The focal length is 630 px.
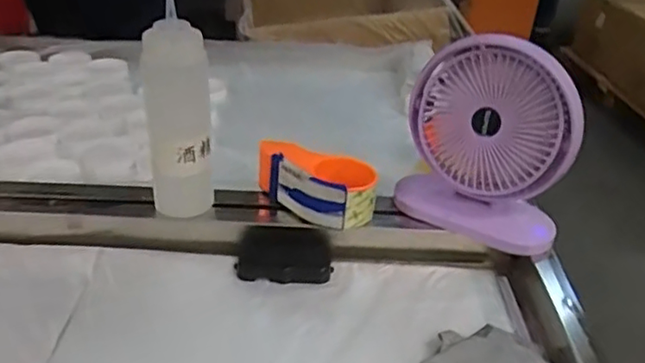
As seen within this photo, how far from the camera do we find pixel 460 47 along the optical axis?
718mm

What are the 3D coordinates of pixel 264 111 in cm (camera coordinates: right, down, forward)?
(-10.4, -12.7, 114.2)

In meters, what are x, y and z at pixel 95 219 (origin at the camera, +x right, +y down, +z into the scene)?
(-0.270, 0.045, 0.752)

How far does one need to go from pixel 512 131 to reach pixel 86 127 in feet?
2.16

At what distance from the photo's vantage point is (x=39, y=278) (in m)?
0.69

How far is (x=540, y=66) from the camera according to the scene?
68.4cm

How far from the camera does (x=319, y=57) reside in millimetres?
1308

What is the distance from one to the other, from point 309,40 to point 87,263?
2.596 ft

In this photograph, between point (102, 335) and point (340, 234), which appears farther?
point (340, 234)

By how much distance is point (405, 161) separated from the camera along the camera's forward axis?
0.96 metres

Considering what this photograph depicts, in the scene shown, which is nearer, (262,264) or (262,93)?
(262,264)

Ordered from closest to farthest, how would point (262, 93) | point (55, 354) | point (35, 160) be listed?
point (55, 354) < point (35, 160) < point (262, 93)

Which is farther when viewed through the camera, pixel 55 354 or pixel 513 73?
pixel 513 73

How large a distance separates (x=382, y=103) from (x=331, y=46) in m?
0.22

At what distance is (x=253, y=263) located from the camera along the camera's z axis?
71.8 cm

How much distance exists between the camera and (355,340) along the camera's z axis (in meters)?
0.65

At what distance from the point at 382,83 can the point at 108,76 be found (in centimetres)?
53.0

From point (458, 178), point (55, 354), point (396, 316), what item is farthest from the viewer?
point (458, 178)

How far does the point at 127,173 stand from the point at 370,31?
73.5 cm

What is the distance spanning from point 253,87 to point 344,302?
0.59 meters

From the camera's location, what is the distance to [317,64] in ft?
4.22

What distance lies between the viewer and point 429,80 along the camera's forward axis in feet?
2.44

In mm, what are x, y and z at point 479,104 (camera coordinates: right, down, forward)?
(177, -87, 712)
